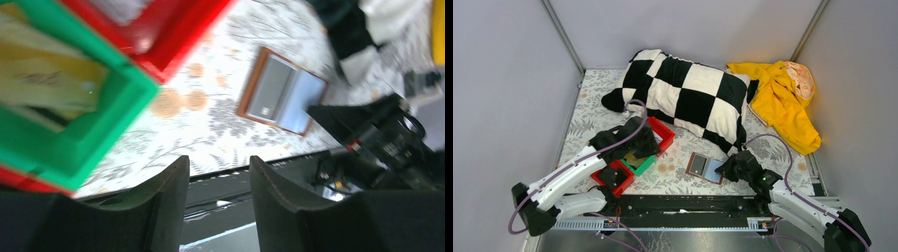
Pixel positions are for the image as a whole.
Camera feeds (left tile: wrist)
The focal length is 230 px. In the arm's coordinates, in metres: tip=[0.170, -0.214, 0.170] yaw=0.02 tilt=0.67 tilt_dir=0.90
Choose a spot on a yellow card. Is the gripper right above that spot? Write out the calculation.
Yellow card: at (47, 79)
Spot straight below the gripper: (163, 101)
Error right in the picture ≈ -0.111 m
Error up in the picture ≈ 0.036 m
Picture right, in the arm's axes = (cos(yaw), sin(yaw)) = (cos(0.02), sin(0.02)) = (1.000, 0.020)
Picture up, in the arm's axes = (-sin(yaw), cos(yaw)) = (-0.020, 1.000)
Move = error right × picture right + error up × picture up = -0.111 × (1.000, 0.020) + 0.036 × (-0.020, 1.000) = (-0.112, 0.034) m
New position = tip + move = (0.170, -0.214) + (-0.112, 0.034) = (0.058, -0.180) m
Distance to move = √((-0.112)² + 0.034²) = 0.117 m
Lined up (within 0.02 m)? 0.117 ≥ 0.02, so no
